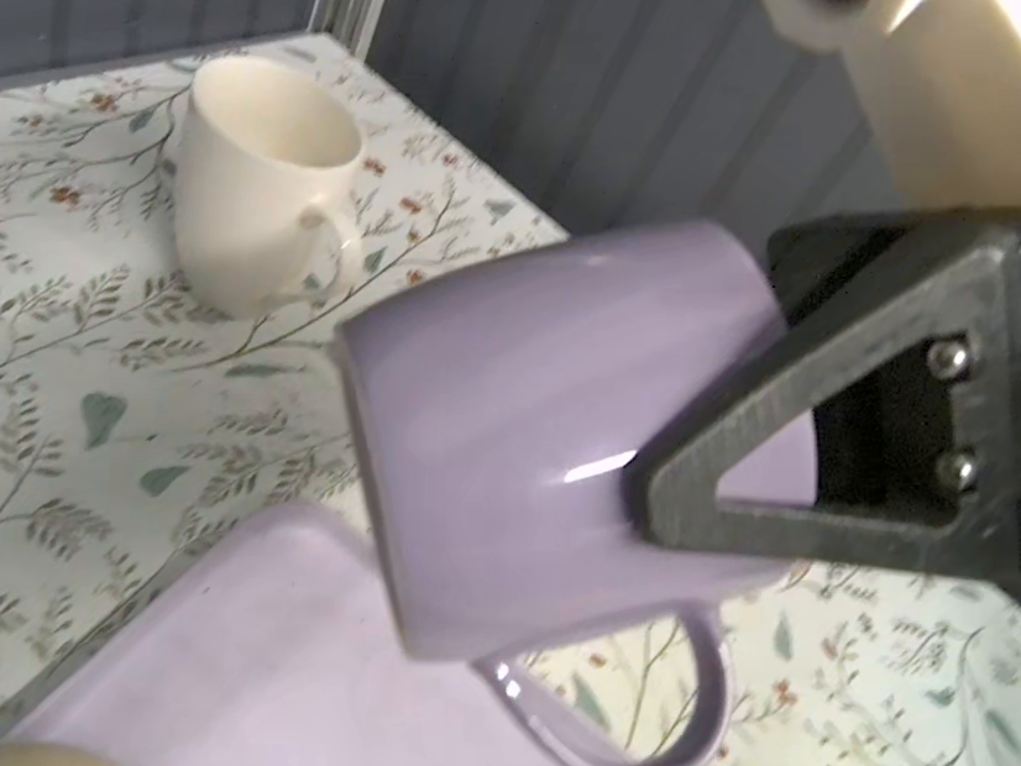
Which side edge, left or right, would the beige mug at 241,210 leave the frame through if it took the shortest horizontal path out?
left

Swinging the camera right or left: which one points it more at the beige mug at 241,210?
left

